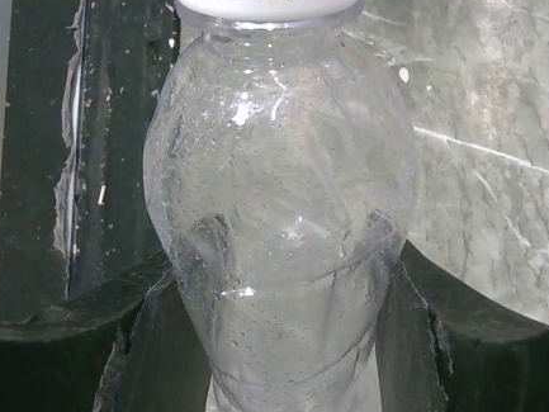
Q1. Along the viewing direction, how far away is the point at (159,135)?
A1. Somewhere near 9.0 centimetres.

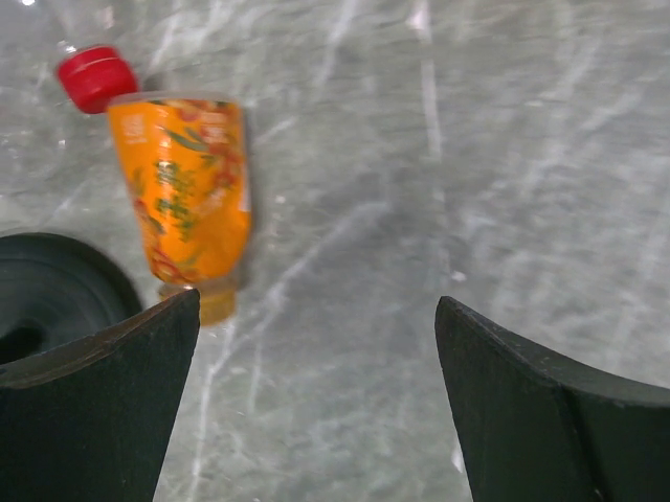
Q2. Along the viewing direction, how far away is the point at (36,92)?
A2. Somewhere near 22.1 centimetres.

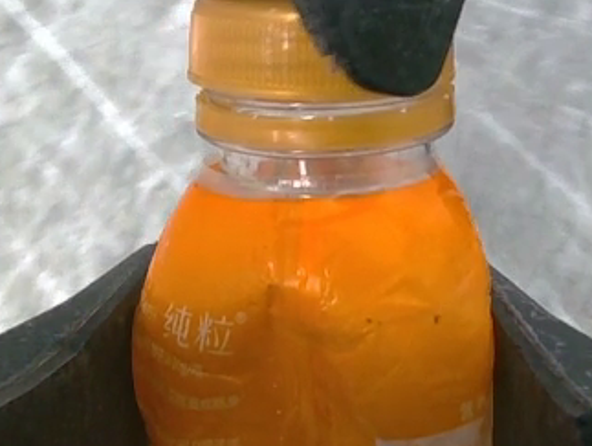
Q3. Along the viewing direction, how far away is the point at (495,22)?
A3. Somewhere near 34.8 centimetres.

